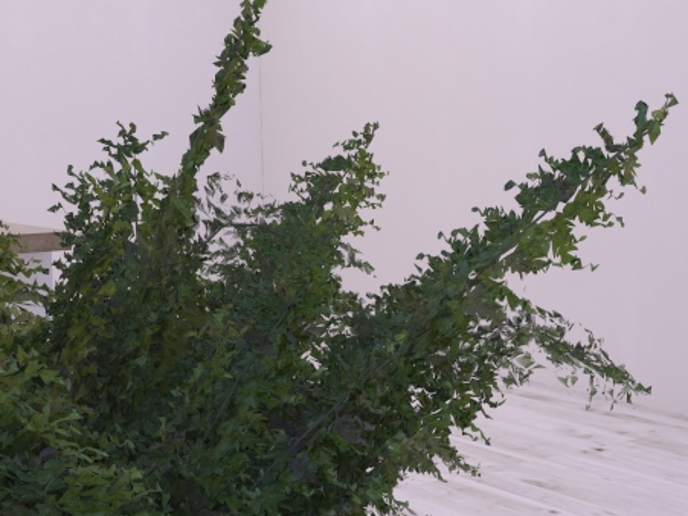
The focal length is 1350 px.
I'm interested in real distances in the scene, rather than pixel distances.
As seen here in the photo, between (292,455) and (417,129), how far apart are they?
5736mm

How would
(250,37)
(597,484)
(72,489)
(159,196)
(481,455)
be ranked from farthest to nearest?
(159,196) → (481,455) → (597,484) → (250,37) → (72,489)

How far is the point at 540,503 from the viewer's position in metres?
3.85

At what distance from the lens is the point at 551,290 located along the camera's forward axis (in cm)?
549

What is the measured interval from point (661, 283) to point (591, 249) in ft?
1.28

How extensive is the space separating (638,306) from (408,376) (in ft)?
15.4

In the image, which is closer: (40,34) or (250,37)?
(250,37)

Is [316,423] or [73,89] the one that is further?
[73,89]

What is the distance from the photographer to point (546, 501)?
387 cm

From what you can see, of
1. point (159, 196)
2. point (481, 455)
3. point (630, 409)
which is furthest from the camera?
point (159, 196)

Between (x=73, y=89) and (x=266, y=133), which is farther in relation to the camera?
(x=266, y=133)

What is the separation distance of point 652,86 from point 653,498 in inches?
67.8

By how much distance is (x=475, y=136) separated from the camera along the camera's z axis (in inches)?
230

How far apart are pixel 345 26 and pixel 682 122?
229cm

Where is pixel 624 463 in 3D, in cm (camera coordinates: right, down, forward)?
(89, 65, 427)

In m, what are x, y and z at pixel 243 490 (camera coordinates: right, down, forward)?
(-0.04, 0.08, 0.49)

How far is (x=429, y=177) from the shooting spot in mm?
6149

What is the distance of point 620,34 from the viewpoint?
5051 millimetres

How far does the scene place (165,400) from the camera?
53cm

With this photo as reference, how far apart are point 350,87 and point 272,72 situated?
2.54 feet

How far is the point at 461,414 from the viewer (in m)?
0.51

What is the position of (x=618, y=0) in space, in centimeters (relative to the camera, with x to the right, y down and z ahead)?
(104, -97, 504)

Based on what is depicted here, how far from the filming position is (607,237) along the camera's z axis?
5189 millimetres
